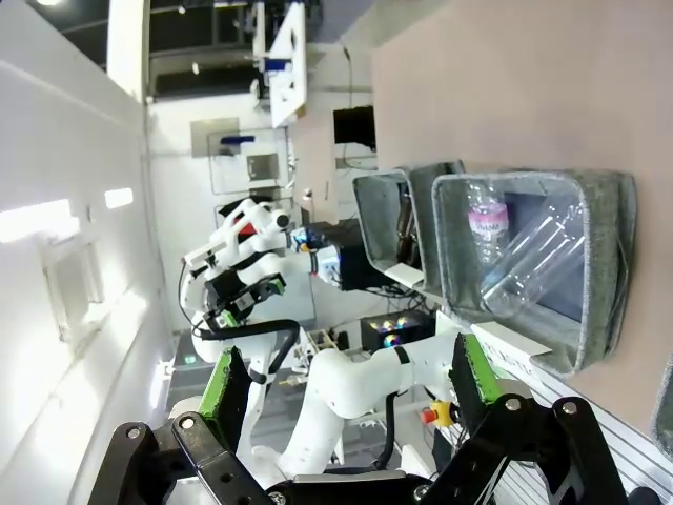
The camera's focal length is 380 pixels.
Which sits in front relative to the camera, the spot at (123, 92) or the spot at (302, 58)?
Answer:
spot at (302, 58)
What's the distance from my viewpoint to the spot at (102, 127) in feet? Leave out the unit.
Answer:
10.7
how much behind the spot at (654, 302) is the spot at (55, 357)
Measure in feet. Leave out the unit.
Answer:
5.5
